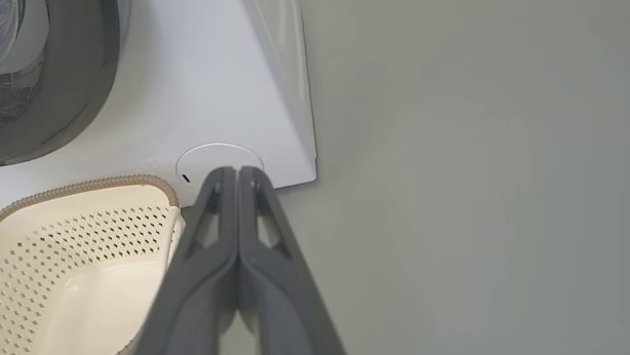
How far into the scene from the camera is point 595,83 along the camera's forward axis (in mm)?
676

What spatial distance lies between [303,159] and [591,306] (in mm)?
319

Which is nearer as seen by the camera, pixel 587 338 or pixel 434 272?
pixel 587 338

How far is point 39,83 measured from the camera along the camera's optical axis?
1.438 feet

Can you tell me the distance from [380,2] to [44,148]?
63.3 centimetres

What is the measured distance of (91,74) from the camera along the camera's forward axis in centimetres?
42.5

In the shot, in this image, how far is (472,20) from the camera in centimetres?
80.8

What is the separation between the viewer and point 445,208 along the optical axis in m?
0.619

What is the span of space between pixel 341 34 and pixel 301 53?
0.117m

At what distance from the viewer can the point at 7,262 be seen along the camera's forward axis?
61.1 cm

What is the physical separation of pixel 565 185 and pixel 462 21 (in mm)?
329

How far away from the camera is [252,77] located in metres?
0.515

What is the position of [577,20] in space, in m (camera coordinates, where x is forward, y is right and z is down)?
(0.750, 0.358, -0.220)

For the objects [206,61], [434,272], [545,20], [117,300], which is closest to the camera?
[206,61]

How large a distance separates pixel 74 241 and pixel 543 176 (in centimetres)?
58.7

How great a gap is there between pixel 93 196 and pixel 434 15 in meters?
0.597

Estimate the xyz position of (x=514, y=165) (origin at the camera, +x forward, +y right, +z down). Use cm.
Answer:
(63.2, 22.7, -1.5)

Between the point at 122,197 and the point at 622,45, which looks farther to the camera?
the point at 622,45

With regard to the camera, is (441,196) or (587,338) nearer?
(587,338)

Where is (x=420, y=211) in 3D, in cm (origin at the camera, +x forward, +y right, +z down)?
(62.5, 11.9, 4.0)

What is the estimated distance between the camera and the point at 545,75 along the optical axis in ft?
2.311

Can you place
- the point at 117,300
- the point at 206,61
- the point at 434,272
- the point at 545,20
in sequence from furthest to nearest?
the point at 545,20 > the point at 117,300 > the point at 434,272 > the point at 206,61

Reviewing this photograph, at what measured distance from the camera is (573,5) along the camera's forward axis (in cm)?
77.0
